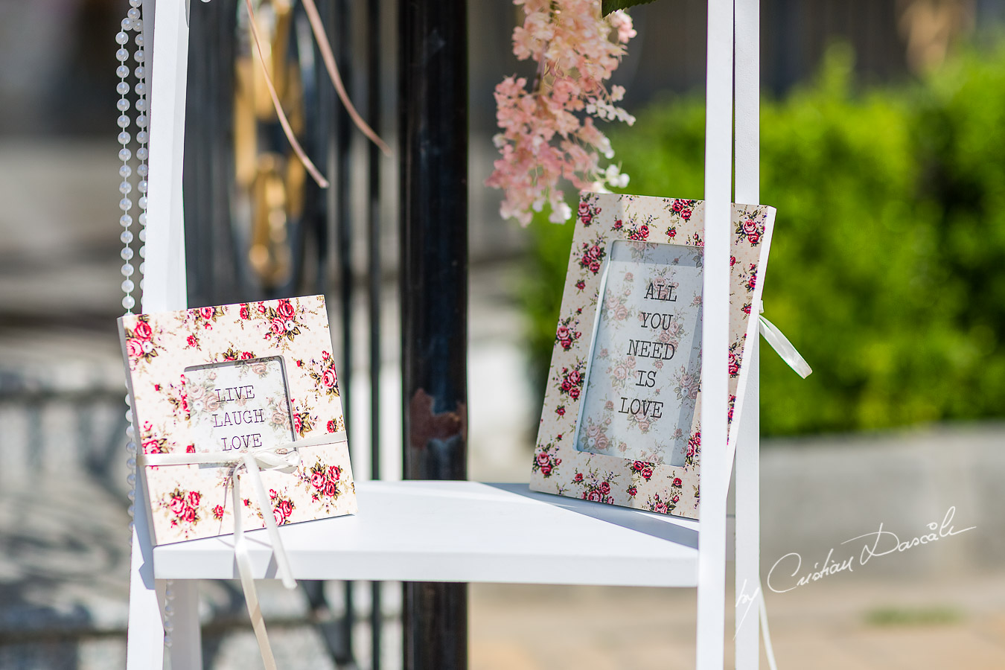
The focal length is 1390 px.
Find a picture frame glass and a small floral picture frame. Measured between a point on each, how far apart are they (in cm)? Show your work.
Picture frame glass: at (645, 353), depth ≈ 94.7 cm
Small floral picture frame: at (594, 368), depth ≈ 96.6 cm
Difference in the image plane ≈ 3.5 cm
Depth difference = 96.6 - 94.7 = 1.9 cm
Distance = sqrt(difference in the image plane^2 + depth difference^2) = sqrt(3.5^2 + 1.9^2) = 4.0 cm
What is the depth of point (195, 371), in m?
0.886
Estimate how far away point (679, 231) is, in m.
0.936
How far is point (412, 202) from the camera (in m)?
1.047
